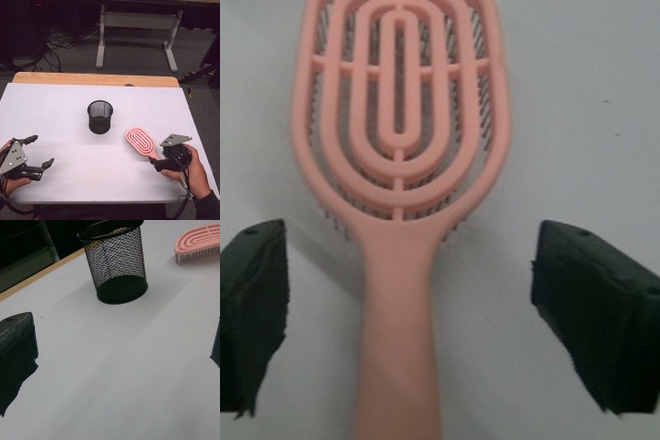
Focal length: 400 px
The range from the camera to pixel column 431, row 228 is 12 cm.
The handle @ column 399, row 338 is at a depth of 11 cm.
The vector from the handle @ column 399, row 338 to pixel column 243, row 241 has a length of 5 cm.
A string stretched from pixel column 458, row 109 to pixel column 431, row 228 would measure 5 cm.
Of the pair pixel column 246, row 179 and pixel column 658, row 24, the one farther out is pixel column 658, row 24.
